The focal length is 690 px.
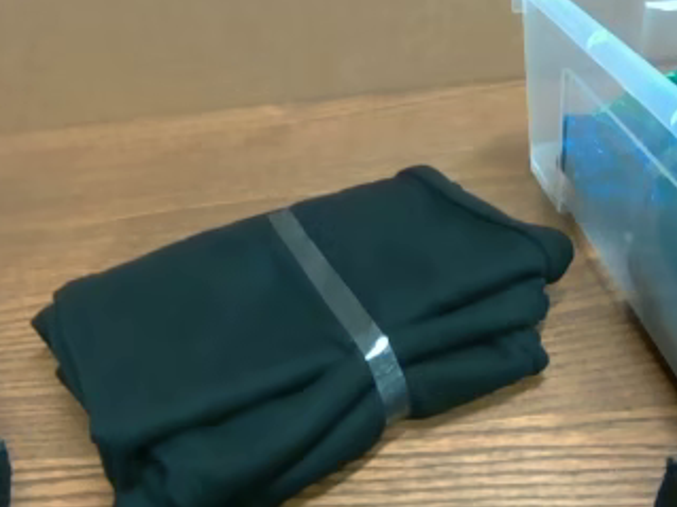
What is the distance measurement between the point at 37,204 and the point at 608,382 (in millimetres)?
409

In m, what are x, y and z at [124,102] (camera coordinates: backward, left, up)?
(-0.615, 0.192, 0.135)

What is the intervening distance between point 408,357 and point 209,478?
9.4 centimetres

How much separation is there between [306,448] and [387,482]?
0.125 feet

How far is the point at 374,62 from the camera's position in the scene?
23.59 inches

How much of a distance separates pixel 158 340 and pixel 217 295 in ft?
0.121

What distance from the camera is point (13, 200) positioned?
0.517 meters

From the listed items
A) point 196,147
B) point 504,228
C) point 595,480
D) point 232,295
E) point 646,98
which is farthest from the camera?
point 196,147

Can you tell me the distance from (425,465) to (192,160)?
0.338m

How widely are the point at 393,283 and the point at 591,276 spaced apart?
0.123 meters

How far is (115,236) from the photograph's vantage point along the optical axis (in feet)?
1.516

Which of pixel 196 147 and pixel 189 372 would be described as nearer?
pixel 189 372

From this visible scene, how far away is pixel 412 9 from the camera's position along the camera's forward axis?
1.880ft

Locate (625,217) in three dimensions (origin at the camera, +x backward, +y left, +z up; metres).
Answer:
(-0.323, -0.135, 0.017)

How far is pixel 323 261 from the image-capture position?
0.341 m

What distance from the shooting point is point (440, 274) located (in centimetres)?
32.6

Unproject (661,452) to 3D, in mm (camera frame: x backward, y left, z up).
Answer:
(-281, -131, -81)

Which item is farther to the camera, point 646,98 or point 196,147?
point 196,147

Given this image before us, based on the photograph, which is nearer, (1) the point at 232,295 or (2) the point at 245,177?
(1) the point at 232,295

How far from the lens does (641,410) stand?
29.9 cm

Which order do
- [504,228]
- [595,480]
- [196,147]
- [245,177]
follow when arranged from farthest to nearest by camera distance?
[196,147] → [245,177] → [504,228] → [595,480]

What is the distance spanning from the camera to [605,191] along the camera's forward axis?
1.117 ft

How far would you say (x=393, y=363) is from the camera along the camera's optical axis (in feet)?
0.955
